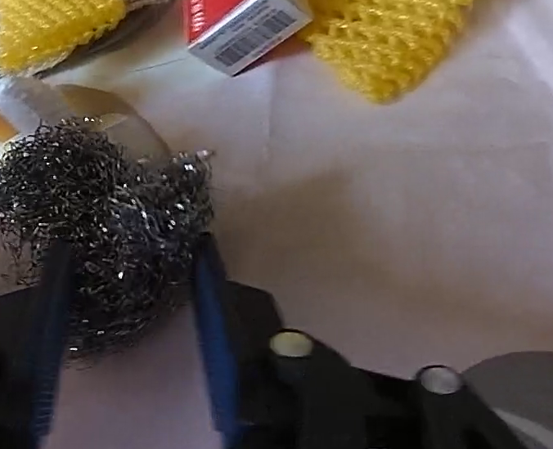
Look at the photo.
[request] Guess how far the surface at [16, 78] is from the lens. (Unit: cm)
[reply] 15.2 cm.
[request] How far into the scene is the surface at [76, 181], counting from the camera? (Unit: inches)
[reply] 5.0 in.
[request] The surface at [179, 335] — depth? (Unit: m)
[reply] 0.139 m.
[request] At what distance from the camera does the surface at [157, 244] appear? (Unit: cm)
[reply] 12.1 cm.
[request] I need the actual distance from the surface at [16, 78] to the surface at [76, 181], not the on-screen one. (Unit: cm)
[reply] 5.7 cm.
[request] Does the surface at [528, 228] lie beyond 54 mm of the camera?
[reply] Yep.
